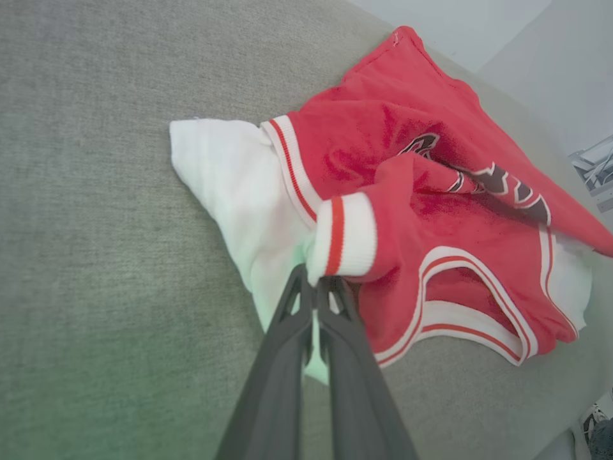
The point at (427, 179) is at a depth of 20 centimeters.
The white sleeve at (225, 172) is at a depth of 14 centimeters.
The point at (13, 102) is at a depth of 12 centimeters.
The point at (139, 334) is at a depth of 11 centimeters.
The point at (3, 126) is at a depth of 11 centimeters.
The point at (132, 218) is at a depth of 12 centimeters.
